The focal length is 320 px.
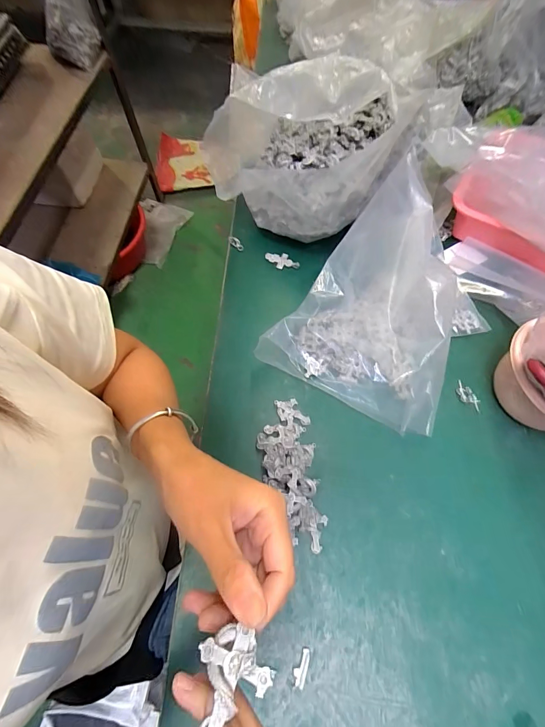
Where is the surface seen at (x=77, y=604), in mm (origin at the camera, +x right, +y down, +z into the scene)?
(-130, 160, 212)

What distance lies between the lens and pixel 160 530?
1.164 feet

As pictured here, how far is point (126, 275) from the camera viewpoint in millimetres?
1429

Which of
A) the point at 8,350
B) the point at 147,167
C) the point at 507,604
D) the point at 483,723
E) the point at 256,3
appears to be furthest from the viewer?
the point at 147,167

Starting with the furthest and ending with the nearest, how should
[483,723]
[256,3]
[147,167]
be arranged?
1. [147,167]
2. [256,3]
3. [483,723]

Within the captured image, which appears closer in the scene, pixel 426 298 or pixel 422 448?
pixel 426 298

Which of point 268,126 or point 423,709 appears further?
point 268,126

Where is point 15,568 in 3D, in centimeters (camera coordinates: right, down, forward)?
(-15.0, 12.0, 18.6)

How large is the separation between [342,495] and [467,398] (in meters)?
0.223

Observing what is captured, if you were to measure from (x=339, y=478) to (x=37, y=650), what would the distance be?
0.992 ft

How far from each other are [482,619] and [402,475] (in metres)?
0.156

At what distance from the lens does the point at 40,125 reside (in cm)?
91.3

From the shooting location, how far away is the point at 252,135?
25.32 inches

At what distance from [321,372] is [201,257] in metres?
1.177

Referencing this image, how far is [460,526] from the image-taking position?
0.376 metres

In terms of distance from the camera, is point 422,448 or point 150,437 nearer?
point 150,437

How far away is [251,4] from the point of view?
1.075m

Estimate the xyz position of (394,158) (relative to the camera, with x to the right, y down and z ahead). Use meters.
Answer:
(0.185, -0.311, 0.484)

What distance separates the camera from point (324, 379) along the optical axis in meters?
0.445

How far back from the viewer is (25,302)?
21.9 centimetres

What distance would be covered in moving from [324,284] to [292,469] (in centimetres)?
22.1

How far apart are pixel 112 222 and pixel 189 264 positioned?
0.345 metres

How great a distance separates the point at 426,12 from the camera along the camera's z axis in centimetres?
67.0
